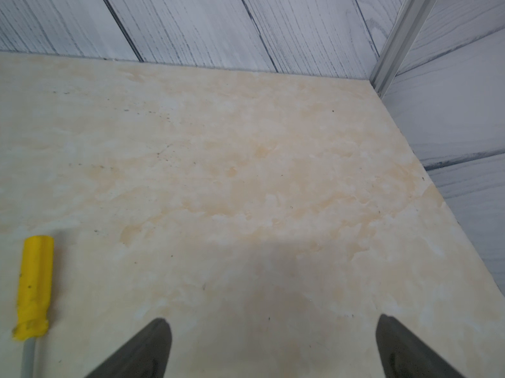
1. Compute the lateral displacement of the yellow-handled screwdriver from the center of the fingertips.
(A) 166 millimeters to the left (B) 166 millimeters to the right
(A)
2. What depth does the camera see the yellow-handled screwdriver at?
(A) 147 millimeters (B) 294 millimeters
(A)
